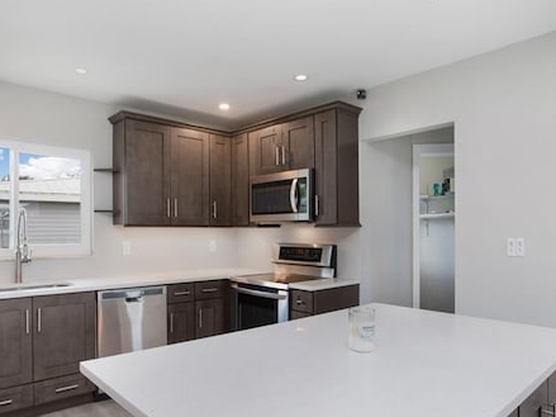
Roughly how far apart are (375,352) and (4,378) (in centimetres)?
248

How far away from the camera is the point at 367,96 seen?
366 cm

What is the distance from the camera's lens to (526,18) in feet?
8.29

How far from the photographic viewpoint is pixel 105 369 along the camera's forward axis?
1224 millimetres

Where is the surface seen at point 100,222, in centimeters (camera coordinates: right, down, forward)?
(-161, 13, 364)

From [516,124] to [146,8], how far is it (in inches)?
93.1

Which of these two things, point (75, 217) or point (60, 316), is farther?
point (75, 217)

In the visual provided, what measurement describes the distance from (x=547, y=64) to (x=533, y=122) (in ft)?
1.15

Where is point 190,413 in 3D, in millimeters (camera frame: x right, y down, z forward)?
(-202, 474, 930)

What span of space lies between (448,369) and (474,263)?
1.89 metres

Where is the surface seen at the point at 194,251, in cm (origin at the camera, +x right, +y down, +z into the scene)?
(-90, 46, 438)

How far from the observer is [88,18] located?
7.37ft

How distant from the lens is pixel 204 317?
364 centimetres

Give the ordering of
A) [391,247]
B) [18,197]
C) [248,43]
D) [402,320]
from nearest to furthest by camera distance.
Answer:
[402,320] < [248,43] < [18,197] < [391,247]

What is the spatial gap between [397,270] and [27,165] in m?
3.42

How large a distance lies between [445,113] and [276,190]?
1474mm

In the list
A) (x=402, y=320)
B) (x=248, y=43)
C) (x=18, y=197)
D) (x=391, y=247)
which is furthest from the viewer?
(x=391, y=247)

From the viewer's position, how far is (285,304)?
3.37 metres

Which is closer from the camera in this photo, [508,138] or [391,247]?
[508,138]

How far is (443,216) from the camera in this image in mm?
4292

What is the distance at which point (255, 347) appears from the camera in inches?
58.2

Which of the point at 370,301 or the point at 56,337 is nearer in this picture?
the point at 56,337

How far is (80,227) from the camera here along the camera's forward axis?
11.6ft
